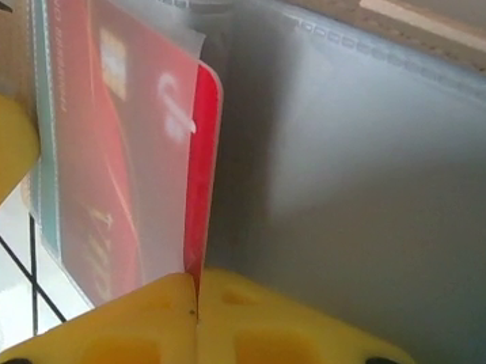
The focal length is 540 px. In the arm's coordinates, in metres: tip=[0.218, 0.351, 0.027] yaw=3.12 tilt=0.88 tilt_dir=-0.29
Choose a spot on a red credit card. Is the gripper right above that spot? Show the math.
Red credit card: at (136, 101)
Going straight down, the gripper lands at: (235, 280)
Gap right in the image ≈ -0.014 m
Gap up in the image ≈ 0.034 m
Image right, in the arm's axes = (cos(yaw), sin(yaw)) = (cos(3.12), sin(3.12)) = (-1.000, 0.022)
Image up, in the arm's axes = (-sin(yaw), cos(yaw)) = (-0.022, -1.000)
Move = gap right · image right + gap up · image up = -0.014 · (-1.000, 0.022) + 0.034 · (-0.022, -1.000) = (0.013, -0.034) m
Goal = tip + move = (0.218, 0.351) + (0.013, -0.034) = (0.231, 0.317) m
Distance to move = √(0.013² + (-0.034)²) = 0.036 m
Lined up (within 0.02 m)? 0.036 ≥ 0.02, so no
